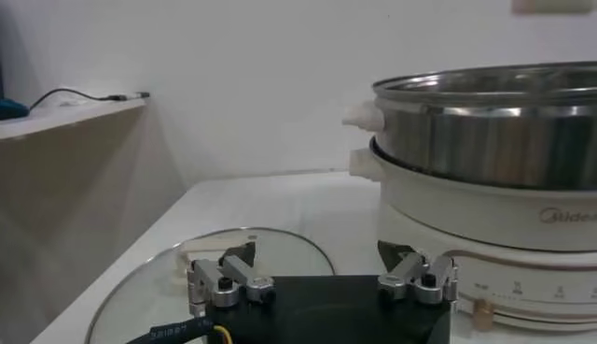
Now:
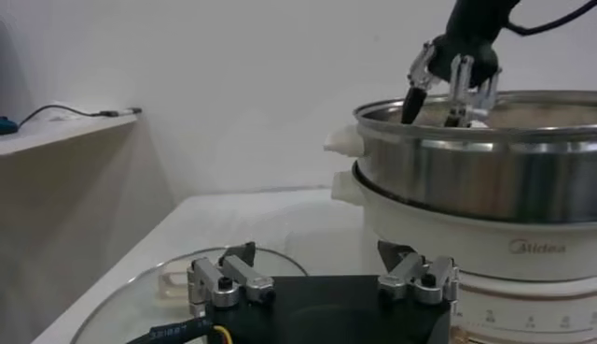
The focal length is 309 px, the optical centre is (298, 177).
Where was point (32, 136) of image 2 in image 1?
[40, 119]
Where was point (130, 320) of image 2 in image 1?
[149, 298]
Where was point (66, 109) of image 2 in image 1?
[74, 93]
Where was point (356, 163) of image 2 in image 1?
[374, 138]
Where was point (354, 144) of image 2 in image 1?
[373, 118]
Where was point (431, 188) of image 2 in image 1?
[454, 157]
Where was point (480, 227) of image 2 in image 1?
[508, 196]
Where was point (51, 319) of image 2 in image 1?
[69, 302]
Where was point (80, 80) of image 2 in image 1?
[87, 65]
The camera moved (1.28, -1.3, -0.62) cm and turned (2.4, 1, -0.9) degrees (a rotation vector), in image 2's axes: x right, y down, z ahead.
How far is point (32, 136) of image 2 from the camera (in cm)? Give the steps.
In image 1: (40, 119)
Lens distortion: small
With the camera's turn undone = (40, 119) rotated by (-2.4, -1, 0.9) degrees = (34, 127)
Parallax in y = 127 - 136 = -9 px, too small to triangulate
Depth by eye: about 50.0 cm
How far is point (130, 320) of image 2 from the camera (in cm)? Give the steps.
In image 1: (149, 298)
Lens distortion: small
With the camera's turn undone = (149, 298) rotated by (-2.4, -1, 0.9) degrees = (138, 312)
Parallax in x = 138 - 130 = 8 px, too small to triangulate
Depth by eye: about 38.1 cm
